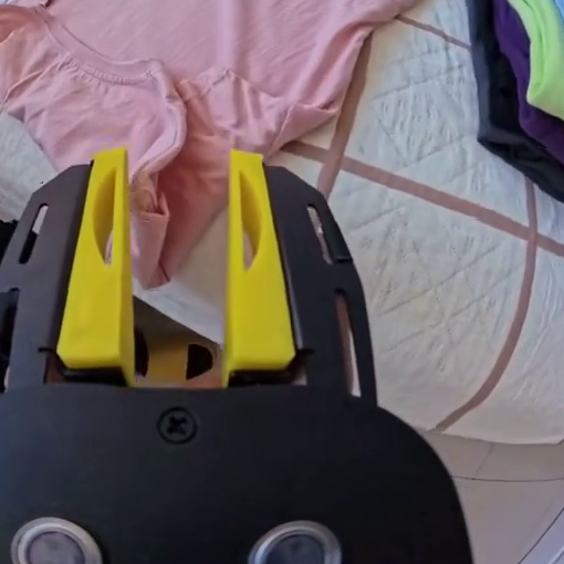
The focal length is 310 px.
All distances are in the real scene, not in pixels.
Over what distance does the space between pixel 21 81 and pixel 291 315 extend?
1.134ft

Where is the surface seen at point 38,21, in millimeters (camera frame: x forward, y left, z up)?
(192, 274, 298)

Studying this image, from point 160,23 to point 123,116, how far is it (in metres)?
0.120

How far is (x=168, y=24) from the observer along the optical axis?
0.213 m

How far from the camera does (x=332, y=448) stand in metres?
0.056

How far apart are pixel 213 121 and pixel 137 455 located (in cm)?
21.3

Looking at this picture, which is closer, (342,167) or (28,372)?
(28,372)

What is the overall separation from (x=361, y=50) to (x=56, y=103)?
0.935 feet

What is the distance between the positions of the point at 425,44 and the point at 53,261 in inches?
13.36

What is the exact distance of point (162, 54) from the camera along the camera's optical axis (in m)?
0.209

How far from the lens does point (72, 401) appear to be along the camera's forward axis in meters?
0.046

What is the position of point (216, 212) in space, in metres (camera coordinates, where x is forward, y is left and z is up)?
(0.209, 0.045, 0.048)

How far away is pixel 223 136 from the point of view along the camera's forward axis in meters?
0.197

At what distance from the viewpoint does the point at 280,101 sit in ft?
0.666

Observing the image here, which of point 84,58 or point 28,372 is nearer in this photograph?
point 28,372

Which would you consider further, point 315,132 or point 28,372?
point 315,132

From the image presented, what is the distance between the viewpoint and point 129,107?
0.659ft

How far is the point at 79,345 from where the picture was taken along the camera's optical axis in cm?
5.7

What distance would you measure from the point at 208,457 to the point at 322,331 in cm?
3.8

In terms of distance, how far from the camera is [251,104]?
19.9 centimetres

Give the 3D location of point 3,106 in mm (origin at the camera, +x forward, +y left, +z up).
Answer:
(191, 281, 168)
